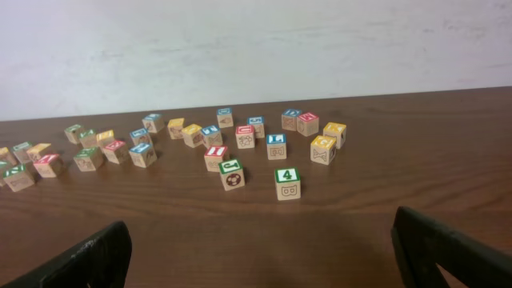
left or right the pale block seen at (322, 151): right
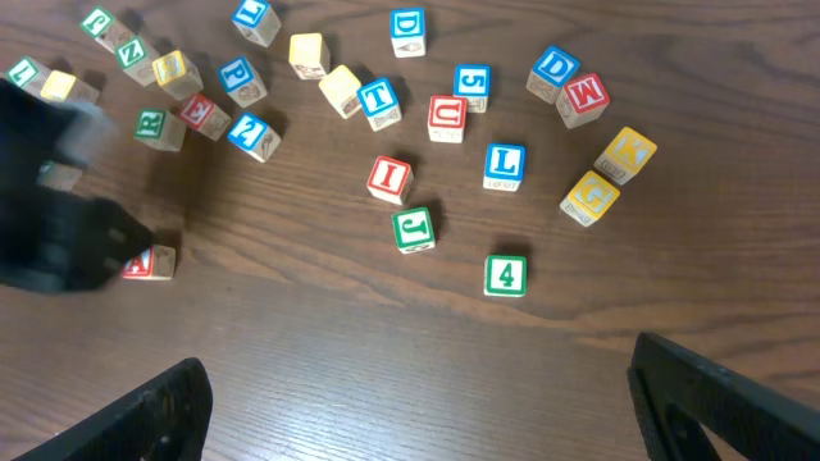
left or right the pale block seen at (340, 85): left
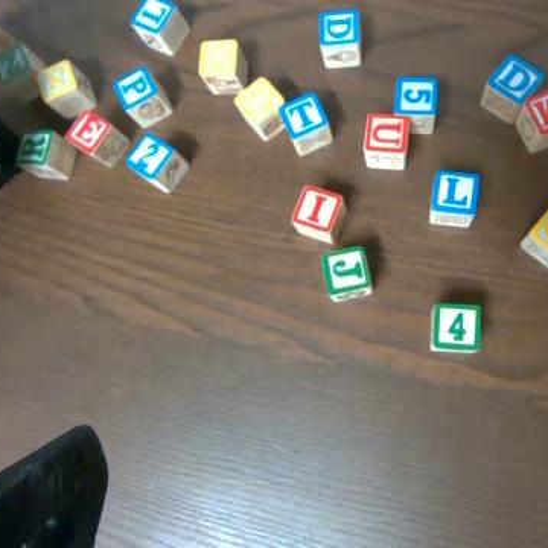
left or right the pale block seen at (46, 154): left
